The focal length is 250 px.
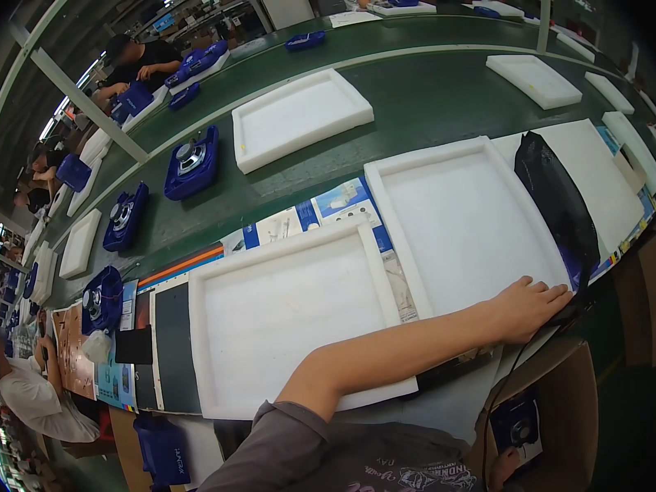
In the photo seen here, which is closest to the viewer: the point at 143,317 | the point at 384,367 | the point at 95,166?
the point at 384,367

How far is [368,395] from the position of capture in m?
0.290

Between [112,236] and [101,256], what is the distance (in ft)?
0.575

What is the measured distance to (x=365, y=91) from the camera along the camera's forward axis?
2.082ft

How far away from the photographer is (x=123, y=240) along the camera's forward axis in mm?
615

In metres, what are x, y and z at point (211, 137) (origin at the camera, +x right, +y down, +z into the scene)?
(-0.334, -0.318, 0.623)

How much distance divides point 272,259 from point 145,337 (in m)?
0.394

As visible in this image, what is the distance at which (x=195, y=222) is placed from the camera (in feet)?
1.855

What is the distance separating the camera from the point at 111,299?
50.9 cm

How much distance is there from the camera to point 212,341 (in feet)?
1.292

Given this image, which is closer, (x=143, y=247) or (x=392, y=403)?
(x=392, y=403)

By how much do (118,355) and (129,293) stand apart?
0.183m

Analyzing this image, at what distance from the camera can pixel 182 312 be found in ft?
1.561

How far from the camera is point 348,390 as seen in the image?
10.98 inches

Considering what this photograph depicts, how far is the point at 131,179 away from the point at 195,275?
794 mm

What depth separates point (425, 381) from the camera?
0.522 metres

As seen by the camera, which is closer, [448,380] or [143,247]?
[448,380]

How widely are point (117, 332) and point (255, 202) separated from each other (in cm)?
54.4

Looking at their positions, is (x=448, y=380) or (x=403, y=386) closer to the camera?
(x=403, y=386)

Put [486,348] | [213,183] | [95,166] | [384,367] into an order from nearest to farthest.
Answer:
[384,367], [486,348], [213,183], [95,166]

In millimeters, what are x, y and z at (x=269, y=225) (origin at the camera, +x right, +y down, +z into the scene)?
(-118, -42, 497)

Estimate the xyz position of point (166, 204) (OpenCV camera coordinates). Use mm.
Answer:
(-486, -130, 640)

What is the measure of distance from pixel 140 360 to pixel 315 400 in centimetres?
48.2
